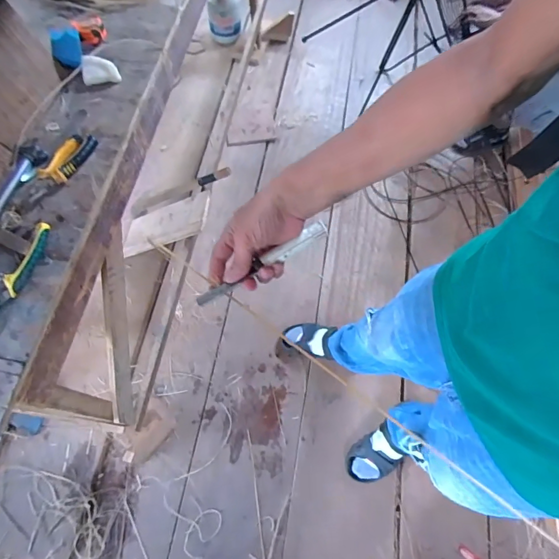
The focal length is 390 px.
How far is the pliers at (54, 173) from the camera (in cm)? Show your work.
Edges: (90, 134), (23, 208)
Real size across the view ≈ 17.4 cm
Size in pixels = √((90 − 23)² + (208 − 134)²) = 100 px
Depth = focal length × real size / size in pixels = 390 × 17.4 / 100 = 67.9 cm
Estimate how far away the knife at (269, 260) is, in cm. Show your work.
Edges: (197, 304), (325, 226)
Real size across the view ≈ 18.9 cm
Size in pixels = √((325 − 197)² + (304 − 226)²) = 150 px
Depth = focal length × real size / size in pixels = 390 × 18.9 / 150 = 49.1 cm
